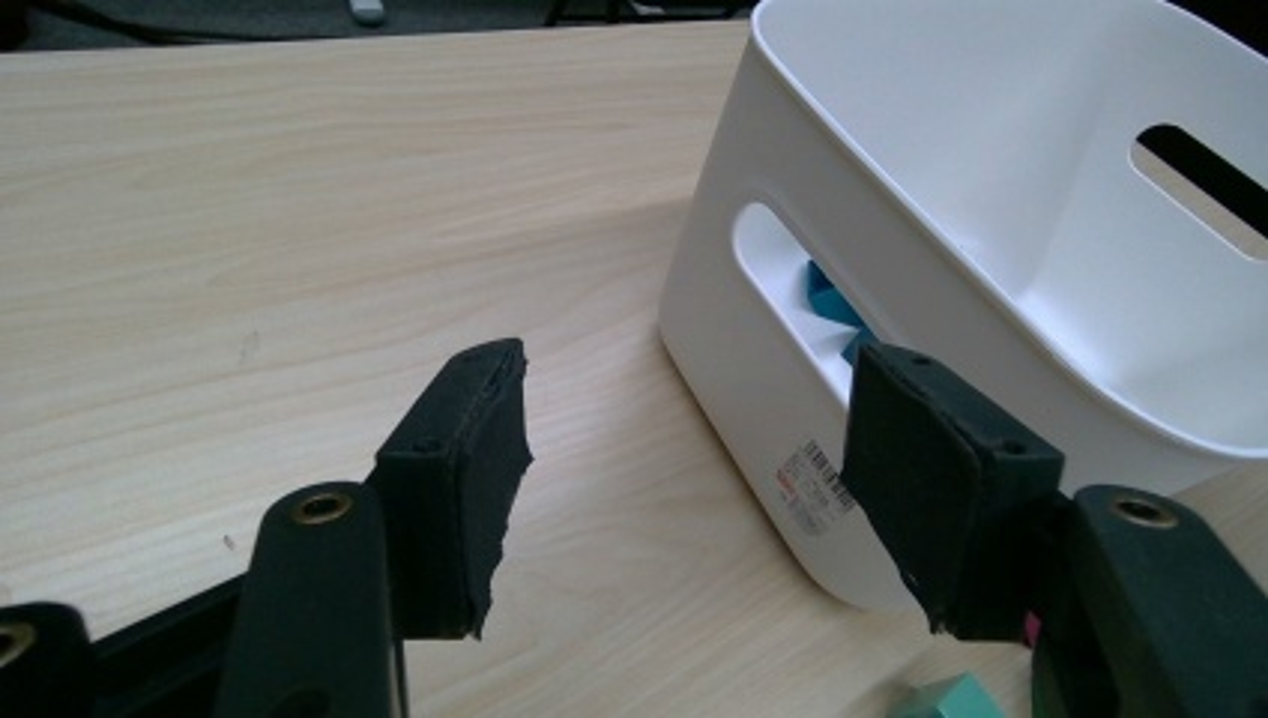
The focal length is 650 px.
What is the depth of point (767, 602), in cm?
24.2
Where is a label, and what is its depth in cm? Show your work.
Pixel: (817, 498)
Edges: (789, 459), (834, 519)
Size in pixels = √((834 - 789)² + (519 - 459)²) = 75 px
Physical size ≈ 2.4 cm
Depth = focal length · physical size / size in pixels = 650 · 2.4 / 75 = 20.8 cm
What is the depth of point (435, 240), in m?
0.312
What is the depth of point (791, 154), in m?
0.185
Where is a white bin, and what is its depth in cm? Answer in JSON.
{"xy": [934, 121], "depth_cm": 30.8}
